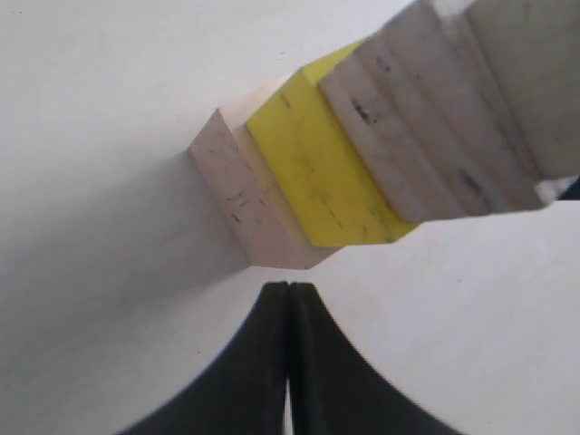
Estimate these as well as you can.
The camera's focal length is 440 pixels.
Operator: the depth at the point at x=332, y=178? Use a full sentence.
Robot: The estimated depth of the point at x=332, y=178 from the camera is 5.8 inches.
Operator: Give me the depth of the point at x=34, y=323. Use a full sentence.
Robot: In this image, the depth of the point at x=34, y=323 is roughly 8.5 inches.
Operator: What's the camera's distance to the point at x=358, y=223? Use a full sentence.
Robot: The photo places the point at x=358, y=223 at a depth of 5.7 inches.
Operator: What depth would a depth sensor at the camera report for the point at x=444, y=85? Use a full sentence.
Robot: The point at x=444, y=85 sits 3.7 inches from the camera.
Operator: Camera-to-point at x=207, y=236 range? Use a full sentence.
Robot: The camera's distance to the point at x=207, y=236 comes out to 9.9 inches.
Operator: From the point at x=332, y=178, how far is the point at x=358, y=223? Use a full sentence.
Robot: The point at x=332, y=178 and the point at x=358, y=223 sit about 0.7 inches from each other.
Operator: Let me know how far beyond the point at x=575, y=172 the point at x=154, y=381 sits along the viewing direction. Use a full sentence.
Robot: The additional distance from the camera to the point at x=154, y=381, beyond the point at x=575, y=172, is 5.7 inches.
